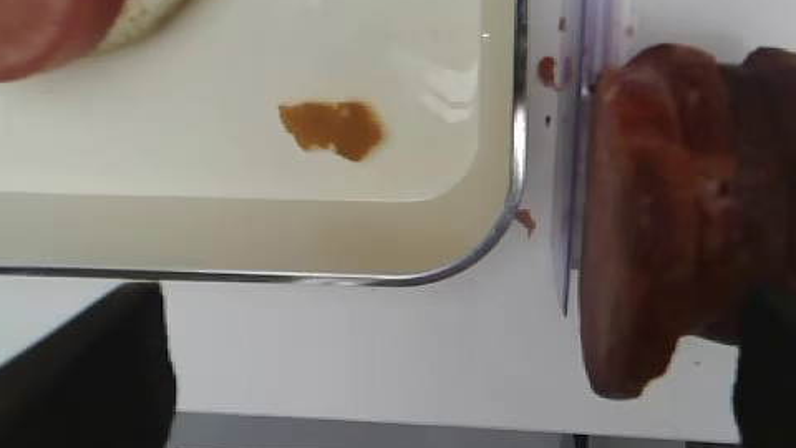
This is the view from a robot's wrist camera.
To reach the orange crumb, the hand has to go left.
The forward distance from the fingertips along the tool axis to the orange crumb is 90 millimeters.
